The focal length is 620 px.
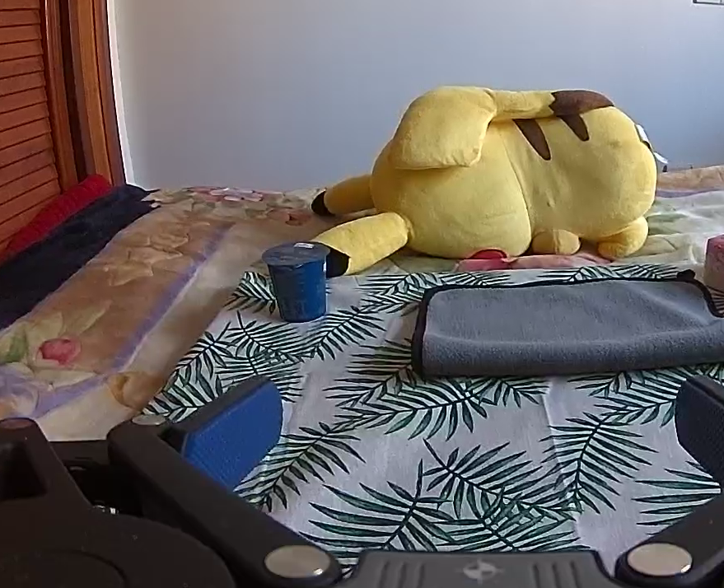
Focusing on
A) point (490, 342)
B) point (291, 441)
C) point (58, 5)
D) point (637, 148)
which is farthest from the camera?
point (58, 5)

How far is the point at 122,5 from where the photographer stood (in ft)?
5.826

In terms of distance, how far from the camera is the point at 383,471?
40.3 cm

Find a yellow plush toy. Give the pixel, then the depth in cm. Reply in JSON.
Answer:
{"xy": [519, 184], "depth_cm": 76.8}

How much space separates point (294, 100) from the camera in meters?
1.829

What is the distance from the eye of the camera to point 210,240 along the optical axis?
2.877ft

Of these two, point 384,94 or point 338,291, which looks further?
point 384,94

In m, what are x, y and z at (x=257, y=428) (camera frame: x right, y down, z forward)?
(-0.024, 0.030, 0.133)

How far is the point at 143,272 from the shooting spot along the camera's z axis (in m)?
0.754

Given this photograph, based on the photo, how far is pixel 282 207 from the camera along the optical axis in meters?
1.056

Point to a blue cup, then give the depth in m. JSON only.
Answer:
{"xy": [296, 283], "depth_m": 0.609}

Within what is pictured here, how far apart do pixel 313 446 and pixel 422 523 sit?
0.351ft

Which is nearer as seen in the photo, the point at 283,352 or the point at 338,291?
the point at 283,352

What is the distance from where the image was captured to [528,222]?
0.779 meters

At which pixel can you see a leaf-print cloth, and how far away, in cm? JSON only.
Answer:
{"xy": [461, 460], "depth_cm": 40.3}

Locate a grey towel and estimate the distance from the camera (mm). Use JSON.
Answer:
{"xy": [581, 329], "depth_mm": 532}

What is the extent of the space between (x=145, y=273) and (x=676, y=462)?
2.078 feet

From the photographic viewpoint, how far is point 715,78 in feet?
5.088

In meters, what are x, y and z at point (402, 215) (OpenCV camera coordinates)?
(0.051, -0.100, 0.777)

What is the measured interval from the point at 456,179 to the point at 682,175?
1.693 ft

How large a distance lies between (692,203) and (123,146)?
1.763 metres
